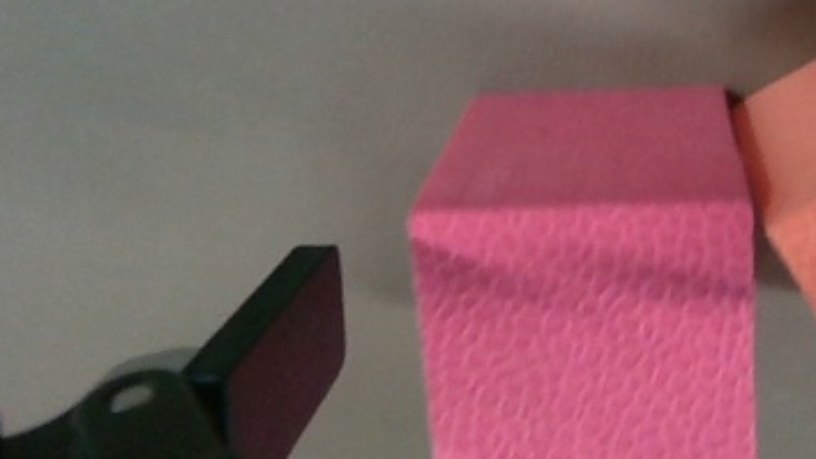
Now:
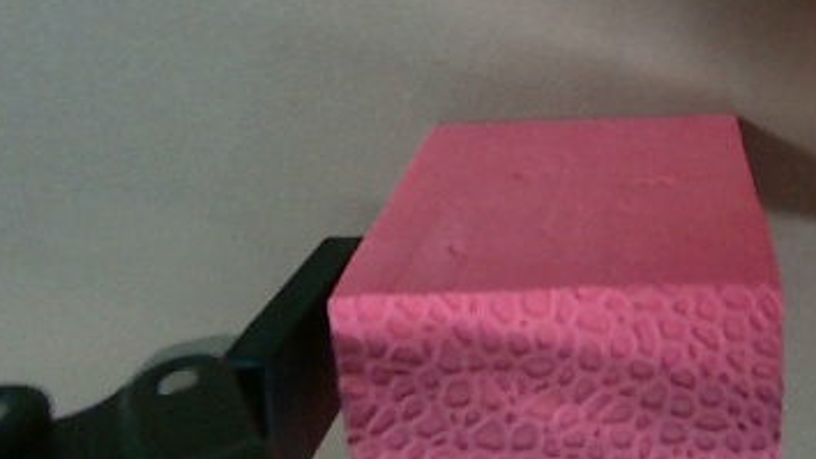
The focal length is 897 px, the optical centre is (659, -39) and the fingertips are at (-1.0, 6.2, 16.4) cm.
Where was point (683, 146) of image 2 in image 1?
[677, 109]
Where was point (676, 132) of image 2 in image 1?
[672, 99]
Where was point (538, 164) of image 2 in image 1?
[561, 123]
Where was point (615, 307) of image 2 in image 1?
[624, 220]
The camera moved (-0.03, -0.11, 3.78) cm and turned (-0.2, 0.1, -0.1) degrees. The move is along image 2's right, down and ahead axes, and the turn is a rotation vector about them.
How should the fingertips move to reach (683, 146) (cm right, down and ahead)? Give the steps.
Match in image 1: (677, 109)
Lens distortion: small
Corrected for the turn = (677, 109) rotated by (0.2, -0.1, 0.1) degrees = (675, 106)
Shift in y = 106 - 146 = -40 px
Pixels from centre = 106 - (-39) = 145 px
Depth = (focal length · move down - pixels from centre · move ahead) / shift = (897 · (-0.11) - 145 · 3.78) / (-40) = (-98.67 - 548.1) / (-40) = -646.77 / (-40) = 16.2 cm
Right of the camera = (x - centre x) · depth / focal length = (683 - 659) · 16.2 / 897 = 0.4 cm
Down from the camera = (y - centre y) · depth / focal length = (146 - (-39)) · 16.2 / 897 = 3.3 cm
From the fingertips = (right, down, depth) - fingertips = (0.4, 3.3, 16.2) - (-1.0, 6.2, 16.4) = (1.4, -2.9, -0.2) cm
Between the fingers? no
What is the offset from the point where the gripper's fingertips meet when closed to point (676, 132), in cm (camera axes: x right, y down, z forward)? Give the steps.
Match in image 1: (672, 99)
Lens distortion: small
Corrected for the turn = (672, 99) rotated by (0.2, -0.1, 0.1) degrees = (670, 96)
Shift in y = 96 - 132 = -36 px
Pixels from centre = 96 - (-39) = 135 px
Depth = (focal length · move down - pixels from centre · move ahead) / shift = (897 · (-0.11) - 135 · 3.78) / (-36) = (-98.67 - 510.3) / (-36) = -608.97 / (-36) = 16.9 cm
Right of the camera = (x - centre x) · depth / focal length = (676 - 659) · 16.9 / 897 = 0.3 cm
Down from the camera = (y - centre y) · depth / focal length = (132 - (-39)) · 16.9 / 897 = 3.2 cm
From the fingertips = (right, down, depth) - fingertips = (0.3, 3.2, 16.9) - (-1.0, 6.2, 16.4) = (1.3, -3.0, 0.5) cm
Between the fingers? no
